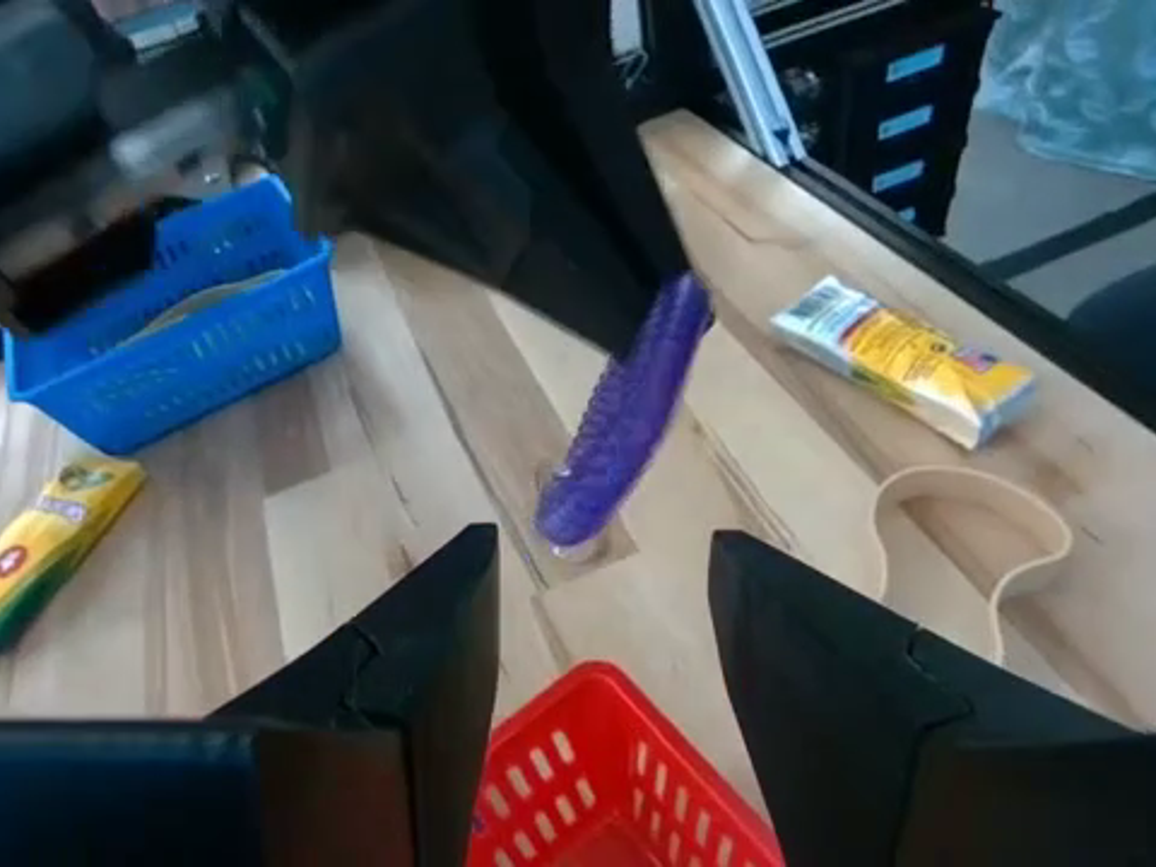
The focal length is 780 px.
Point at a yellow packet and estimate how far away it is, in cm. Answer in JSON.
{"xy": [870, 340], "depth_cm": 30.4}
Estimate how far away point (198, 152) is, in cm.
13.1
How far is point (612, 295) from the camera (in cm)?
14.3
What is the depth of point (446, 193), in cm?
14.8
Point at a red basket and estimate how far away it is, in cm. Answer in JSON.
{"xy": [608, 795], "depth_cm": 21.5}
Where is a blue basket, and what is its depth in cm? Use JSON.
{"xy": [121, 393], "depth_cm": 35.4}
